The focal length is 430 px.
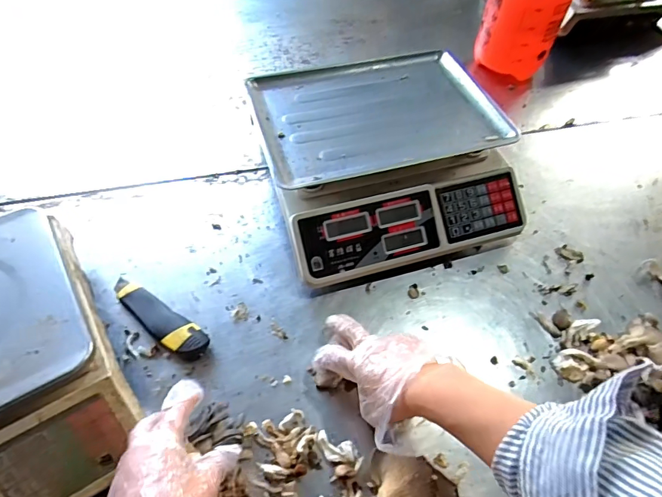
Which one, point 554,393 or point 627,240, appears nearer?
point 554,393

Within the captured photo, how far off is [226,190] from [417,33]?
60.1cm

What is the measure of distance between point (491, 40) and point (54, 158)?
80.9 cm

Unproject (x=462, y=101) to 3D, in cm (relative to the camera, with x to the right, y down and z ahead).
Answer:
(19.3, -21.5, 62.7)

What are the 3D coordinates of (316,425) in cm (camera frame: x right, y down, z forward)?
(-1.6, 19.1, 46.5)

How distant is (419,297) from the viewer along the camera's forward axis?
56.2 centimetres

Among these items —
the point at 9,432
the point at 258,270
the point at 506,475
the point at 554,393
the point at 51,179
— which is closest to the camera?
the point at 506,475

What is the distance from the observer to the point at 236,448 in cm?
38.3

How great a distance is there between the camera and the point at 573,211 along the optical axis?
0.65 meters

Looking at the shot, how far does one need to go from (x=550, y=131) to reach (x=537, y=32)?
176 millimetres

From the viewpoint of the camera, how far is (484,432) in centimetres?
31.0

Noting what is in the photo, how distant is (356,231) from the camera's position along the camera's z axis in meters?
0.55

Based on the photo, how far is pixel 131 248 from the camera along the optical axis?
1.954 feet

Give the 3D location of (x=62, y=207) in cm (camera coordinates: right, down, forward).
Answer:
(-39.6, -6.0, 63.3)

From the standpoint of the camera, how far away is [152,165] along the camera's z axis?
74.9 cm

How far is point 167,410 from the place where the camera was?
0.36 meters

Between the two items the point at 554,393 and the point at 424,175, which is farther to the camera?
the point at 424,175

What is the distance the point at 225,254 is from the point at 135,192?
0.637 feet

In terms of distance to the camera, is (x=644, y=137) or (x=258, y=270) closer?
(x=258, y=270)

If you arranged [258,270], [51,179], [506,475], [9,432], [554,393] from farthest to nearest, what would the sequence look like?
[51,179] → [258,270] → [554,393] → [9,432] → [506,475]

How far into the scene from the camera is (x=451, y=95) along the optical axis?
637 millimetres

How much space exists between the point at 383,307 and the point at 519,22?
569 mm

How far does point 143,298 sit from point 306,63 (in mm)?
586
